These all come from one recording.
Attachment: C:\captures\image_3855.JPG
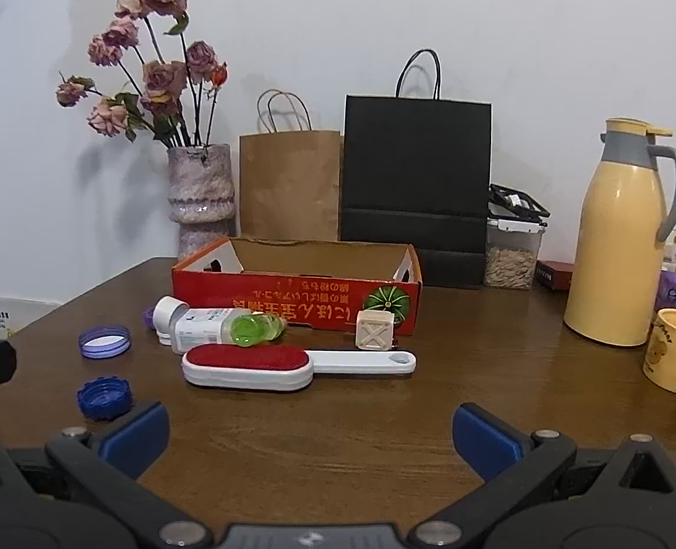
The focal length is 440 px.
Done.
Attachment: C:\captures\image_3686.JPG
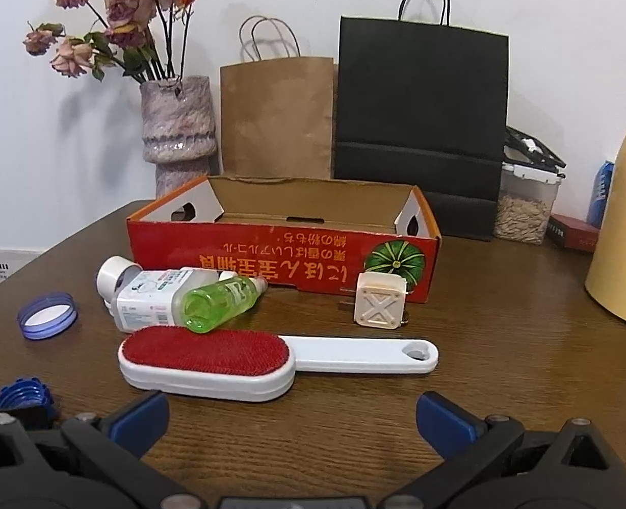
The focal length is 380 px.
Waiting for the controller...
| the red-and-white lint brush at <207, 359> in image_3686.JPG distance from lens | 24.4 cm |
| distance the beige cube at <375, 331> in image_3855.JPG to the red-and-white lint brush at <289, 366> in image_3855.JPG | 13.2 cm |
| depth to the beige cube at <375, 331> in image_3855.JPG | 50.5 cm |
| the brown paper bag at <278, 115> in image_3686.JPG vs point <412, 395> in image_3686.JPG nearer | point <412, 395> in image_3686.JPG |
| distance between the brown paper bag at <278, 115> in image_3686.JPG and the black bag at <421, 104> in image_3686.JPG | 23.2 cm |
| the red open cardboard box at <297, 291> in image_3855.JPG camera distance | 55.4 cm |
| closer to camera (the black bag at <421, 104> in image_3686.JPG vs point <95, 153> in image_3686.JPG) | the black bag at <421, 104> in image_3686.JPG |
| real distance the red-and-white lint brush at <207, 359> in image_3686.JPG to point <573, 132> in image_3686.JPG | 72.6 cm |
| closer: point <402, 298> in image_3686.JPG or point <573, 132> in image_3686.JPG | point <402, 298> in image_3686.JPG |
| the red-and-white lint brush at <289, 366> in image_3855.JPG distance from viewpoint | 41.1 cm |
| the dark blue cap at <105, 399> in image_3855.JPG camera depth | 34.7 cm |
